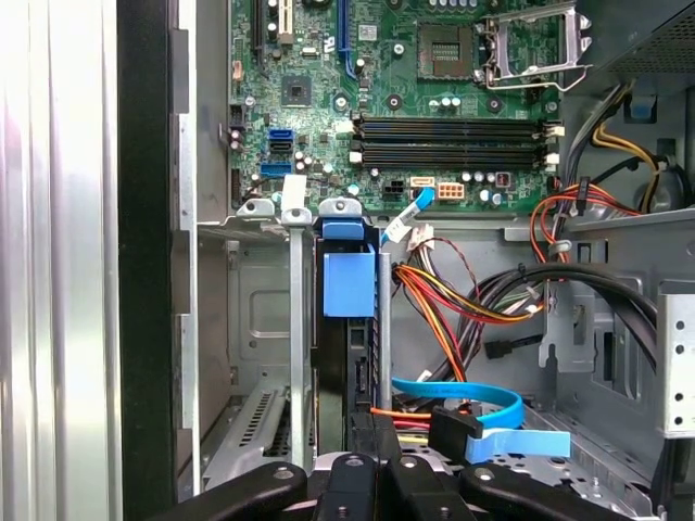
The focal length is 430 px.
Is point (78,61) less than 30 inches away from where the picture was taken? Yes
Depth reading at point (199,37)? 9.8 inches
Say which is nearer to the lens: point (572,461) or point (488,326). Point (572,461)
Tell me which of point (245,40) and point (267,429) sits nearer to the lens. Point (267,429)
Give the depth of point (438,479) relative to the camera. 4.0 inches
